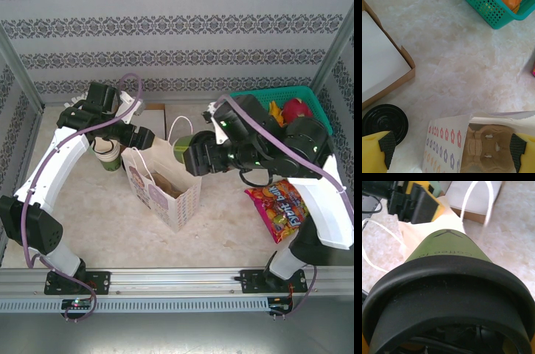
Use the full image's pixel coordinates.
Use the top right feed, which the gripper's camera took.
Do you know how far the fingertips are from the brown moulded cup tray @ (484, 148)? The straight-line distance between the gripper tips and the brown moulded cup tray @ (484, 148) is 11.2 inches.
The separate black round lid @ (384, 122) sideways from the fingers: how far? The lateral shift required before the jaws line up with the separate black round lid @ (384, 122) is 5.7 inches to the left.
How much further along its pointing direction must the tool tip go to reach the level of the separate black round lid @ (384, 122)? Only counting the approach direction, the separate black round lid @ (384, 122) is forward of the fingertip plane by 6.6 inches.
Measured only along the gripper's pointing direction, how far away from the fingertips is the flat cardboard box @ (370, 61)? The approach depth from the fingertips to the flat cardboard box @ (370, 61) is about 9.5 inches.
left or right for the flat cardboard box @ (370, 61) Relative to my fingers, the flat cardboard box @ (370, 61) is on my left.
